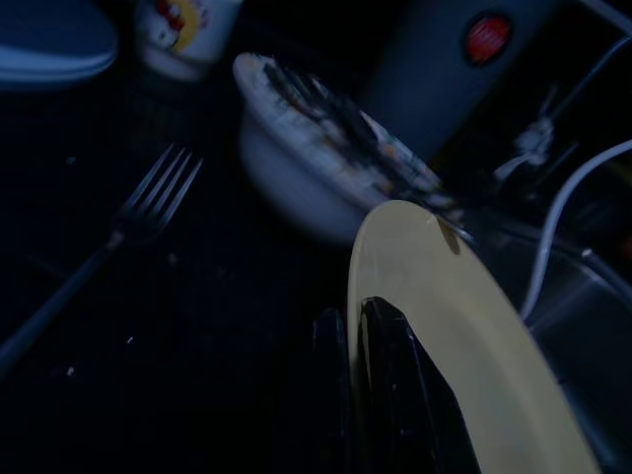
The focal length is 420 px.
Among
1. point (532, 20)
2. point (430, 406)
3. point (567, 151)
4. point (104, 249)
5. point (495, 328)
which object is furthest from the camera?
point (567, 151)

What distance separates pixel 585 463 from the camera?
19.1cm

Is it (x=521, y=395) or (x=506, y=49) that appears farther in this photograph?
(x=506, y=49)

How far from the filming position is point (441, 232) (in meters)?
0.209

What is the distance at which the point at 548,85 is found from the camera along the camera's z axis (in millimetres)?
545

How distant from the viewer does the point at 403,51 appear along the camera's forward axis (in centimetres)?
37.6

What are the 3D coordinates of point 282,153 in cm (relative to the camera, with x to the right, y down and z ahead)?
(-1.8, -4.5, 22.0)

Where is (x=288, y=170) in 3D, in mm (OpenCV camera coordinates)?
(-15, -36, 223)

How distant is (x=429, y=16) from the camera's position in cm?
35.5

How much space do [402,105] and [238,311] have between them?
11.26 inches

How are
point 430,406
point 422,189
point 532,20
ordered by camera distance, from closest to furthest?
point 430,406, point 422,189, point 532,20

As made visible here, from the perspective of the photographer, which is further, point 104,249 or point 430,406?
point 104,249

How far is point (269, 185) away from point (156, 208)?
6.2 centimetres

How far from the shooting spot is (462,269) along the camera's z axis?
0.719ft

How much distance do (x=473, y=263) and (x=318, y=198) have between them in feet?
0.299

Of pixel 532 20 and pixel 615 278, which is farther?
pixel 615 278

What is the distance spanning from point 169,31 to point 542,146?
1.568 feet

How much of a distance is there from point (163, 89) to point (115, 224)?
166 millimetres

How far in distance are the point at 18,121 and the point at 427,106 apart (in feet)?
1.068

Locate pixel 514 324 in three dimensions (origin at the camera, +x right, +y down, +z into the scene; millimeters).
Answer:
(111, 49, 226)

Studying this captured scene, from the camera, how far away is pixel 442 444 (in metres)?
0.064

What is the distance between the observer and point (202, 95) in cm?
33.8

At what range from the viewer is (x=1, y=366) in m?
0.130
